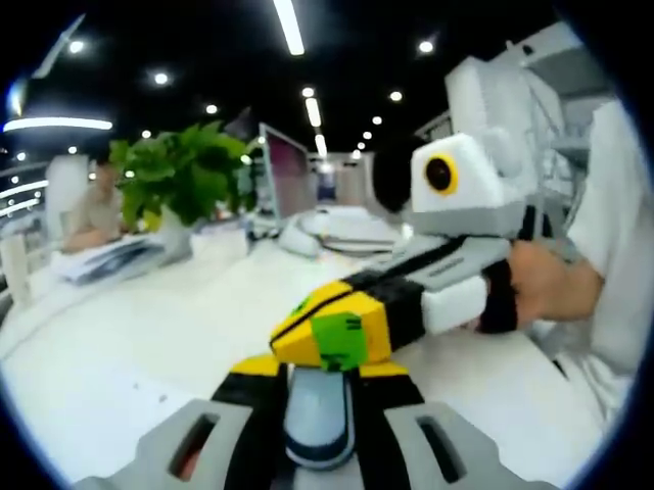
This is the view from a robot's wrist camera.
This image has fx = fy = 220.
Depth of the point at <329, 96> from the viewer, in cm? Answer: The depth is 345.6 cm.
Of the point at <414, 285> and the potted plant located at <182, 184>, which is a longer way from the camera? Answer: The potted plant located at <182, 184> is deeper.
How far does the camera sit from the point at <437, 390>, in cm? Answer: It's 9.4 cm away.
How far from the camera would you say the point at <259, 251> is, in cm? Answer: Close to 38.2 cm.
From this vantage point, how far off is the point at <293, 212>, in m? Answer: About 0.536 m.
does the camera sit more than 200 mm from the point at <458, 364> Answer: no
